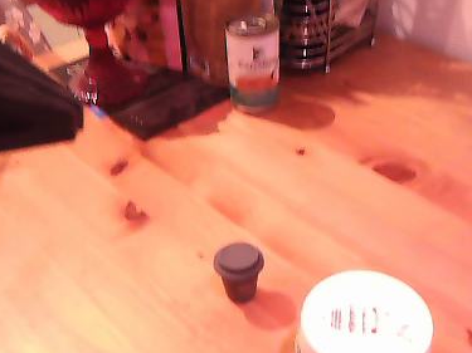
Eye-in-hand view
### Okay, the coffee cup located at 365,333 versus the coffee capsule located at 238,268: which one's closer to the camera?
the coffee cup

### What's the minimum gripper opening that fits around the coffee capsule located at 238,268? Round it. Write numbers in words.
three centimetres

### Give me a length estimate for the coffee capsule located at 238,268. Round it. Write numbers in words.
five centimetres

